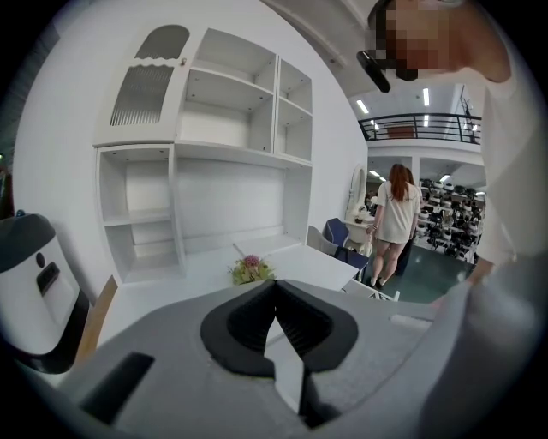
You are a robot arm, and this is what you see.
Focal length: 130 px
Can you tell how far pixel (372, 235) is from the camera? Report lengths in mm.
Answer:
Around 1440 millimeters.
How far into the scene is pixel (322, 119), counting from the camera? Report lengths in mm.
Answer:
Roughly 1048 millimeters.
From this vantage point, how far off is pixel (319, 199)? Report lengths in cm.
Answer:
About 125.3 centimeters.
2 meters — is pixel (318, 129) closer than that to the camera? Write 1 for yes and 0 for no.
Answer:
1
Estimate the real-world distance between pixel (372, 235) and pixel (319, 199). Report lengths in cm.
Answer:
Somewhere around 94.5 centimeters.
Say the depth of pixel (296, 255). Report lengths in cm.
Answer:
It's about 72.3 centimeters away.
